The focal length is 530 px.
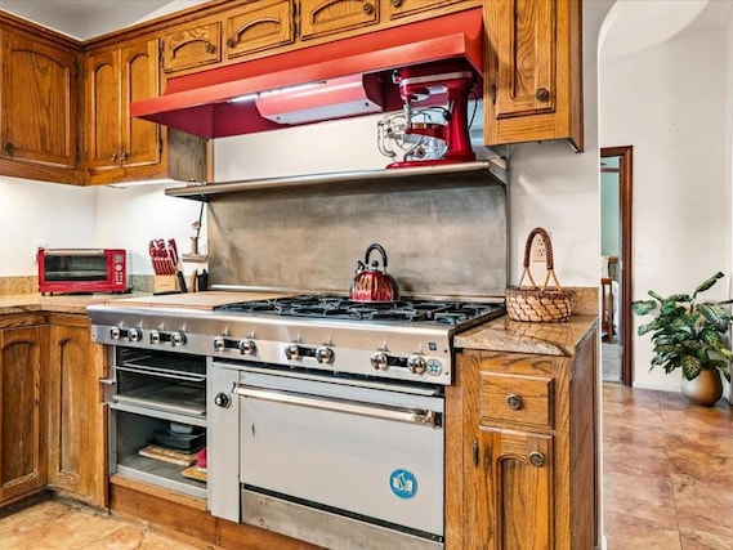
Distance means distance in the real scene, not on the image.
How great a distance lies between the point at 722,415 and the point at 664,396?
1.80 ft

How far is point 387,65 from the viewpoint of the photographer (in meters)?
1.75

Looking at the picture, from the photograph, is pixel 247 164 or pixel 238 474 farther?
pixel 247 164

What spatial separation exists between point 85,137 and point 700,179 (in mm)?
4525

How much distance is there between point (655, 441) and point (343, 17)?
2990 mm

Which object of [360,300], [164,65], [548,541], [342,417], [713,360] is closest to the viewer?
[548,541]

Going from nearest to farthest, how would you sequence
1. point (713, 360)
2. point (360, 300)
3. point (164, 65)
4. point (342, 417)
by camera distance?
1. point (342, 417)
2. point (360, 300)
3. point (164, 65)
4. point (713, 360)

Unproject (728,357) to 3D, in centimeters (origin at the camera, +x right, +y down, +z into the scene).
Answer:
(258, 59, 389)

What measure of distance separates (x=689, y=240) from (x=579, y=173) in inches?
125

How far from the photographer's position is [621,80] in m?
4.70

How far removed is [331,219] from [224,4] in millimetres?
1041

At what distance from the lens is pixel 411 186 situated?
2240 mm

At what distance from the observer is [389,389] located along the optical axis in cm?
157

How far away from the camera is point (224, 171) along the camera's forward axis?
2700mm

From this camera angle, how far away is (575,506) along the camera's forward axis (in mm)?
1448

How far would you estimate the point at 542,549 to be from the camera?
54.7 inches

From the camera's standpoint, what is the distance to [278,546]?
1.83 m

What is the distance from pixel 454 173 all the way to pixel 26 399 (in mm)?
2033

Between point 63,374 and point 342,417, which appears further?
point 63,374

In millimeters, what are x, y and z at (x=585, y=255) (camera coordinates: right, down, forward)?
(796, -70, 1967)

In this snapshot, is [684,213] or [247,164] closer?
[247,164]

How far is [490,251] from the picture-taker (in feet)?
6.95

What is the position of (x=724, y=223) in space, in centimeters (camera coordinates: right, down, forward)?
(287, -41, 438)
